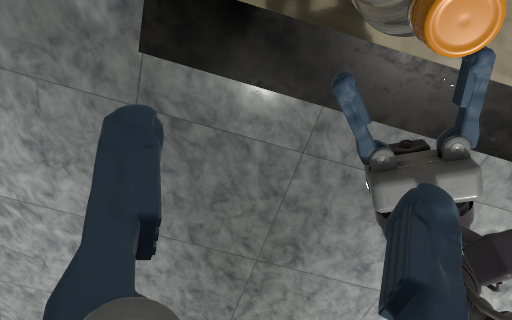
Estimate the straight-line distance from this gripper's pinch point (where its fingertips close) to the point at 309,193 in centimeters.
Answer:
140.7

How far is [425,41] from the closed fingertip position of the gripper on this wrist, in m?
0.09

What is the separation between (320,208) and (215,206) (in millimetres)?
416

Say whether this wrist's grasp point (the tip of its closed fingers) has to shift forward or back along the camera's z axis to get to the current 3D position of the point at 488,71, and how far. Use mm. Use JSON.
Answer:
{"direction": "forward", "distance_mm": 133}

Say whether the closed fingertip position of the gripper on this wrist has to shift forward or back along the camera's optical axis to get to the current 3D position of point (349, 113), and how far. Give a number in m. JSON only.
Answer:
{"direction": "forward", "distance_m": 0.157}

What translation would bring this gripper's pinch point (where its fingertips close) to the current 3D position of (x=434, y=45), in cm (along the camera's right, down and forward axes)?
(6.4, -5.0, 3.5)

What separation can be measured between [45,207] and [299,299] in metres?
1.21

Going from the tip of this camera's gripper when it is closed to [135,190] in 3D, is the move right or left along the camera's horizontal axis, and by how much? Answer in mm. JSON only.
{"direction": "left", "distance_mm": 35}

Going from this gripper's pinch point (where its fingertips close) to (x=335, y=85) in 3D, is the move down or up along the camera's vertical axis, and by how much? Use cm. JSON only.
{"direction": "up", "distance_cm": 5.5}

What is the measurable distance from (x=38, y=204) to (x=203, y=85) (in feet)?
3.04

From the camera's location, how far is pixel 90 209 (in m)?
0.08

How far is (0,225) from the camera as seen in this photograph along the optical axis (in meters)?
1.74

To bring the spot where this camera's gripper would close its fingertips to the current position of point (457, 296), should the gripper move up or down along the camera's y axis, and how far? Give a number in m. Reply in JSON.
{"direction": "down", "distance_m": 0.027}

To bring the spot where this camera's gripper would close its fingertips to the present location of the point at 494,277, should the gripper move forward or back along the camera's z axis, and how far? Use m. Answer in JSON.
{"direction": "forward", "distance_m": 0.089}

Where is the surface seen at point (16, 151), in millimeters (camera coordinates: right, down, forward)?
(-908, -32, 1499)

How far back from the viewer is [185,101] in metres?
1.32

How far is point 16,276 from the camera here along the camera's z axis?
1945 mm

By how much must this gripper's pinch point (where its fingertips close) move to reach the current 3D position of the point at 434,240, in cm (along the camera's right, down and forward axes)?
(3.8, 1.7, -2.0)

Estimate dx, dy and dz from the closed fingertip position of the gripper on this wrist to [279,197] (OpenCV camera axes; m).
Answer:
(0.083, 0.142, 1.410)

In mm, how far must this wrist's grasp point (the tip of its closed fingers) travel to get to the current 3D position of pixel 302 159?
1310
